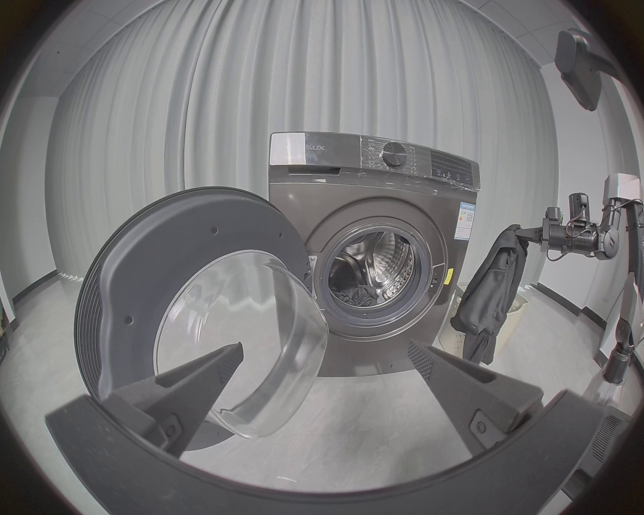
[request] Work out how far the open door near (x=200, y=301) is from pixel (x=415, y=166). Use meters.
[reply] Best guess: 0.516m.
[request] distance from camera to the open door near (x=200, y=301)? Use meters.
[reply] Estimated at 0.182m.
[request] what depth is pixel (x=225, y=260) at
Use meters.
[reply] Looks like 0.211m.
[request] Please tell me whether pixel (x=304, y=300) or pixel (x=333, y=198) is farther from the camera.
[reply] My answer is pixel (x=333, y=198).
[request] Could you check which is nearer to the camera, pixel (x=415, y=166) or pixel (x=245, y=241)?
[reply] Pixel (x=245, y=241), it seems.
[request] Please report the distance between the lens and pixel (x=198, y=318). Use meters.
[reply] Roughly 0.182m.
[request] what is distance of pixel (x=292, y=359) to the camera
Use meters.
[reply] Estimated at 0.364m.
